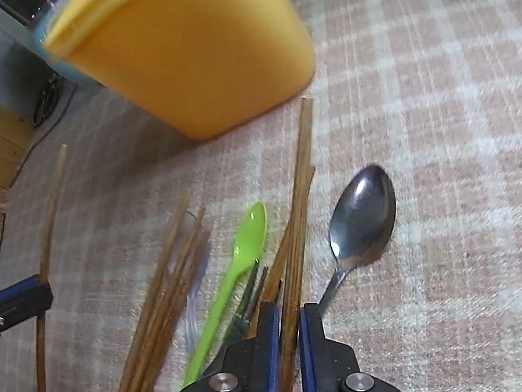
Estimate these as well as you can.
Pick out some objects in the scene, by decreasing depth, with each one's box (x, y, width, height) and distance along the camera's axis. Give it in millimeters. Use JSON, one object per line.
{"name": "green plastic spoon", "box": [184, 202, 83, 184], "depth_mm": 208}
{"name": "metal spoon", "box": [318, 164, 78, 151], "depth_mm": 170}

